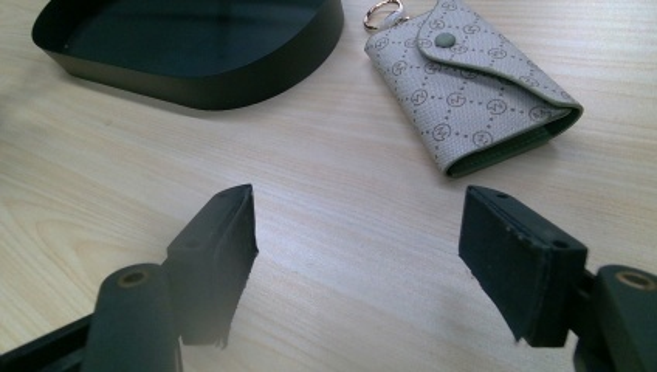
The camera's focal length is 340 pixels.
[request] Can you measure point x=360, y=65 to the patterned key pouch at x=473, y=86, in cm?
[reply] 8.0 cm or so.
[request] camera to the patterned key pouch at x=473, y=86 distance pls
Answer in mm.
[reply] Estimated at 157 mm.
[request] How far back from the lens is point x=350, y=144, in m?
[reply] That's 0.183 m.
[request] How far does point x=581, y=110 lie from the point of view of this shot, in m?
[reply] Looks like 0.141 m.
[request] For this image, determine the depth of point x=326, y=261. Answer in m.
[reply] 0.153 m, roughly.
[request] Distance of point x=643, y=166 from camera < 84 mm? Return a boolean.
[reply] false
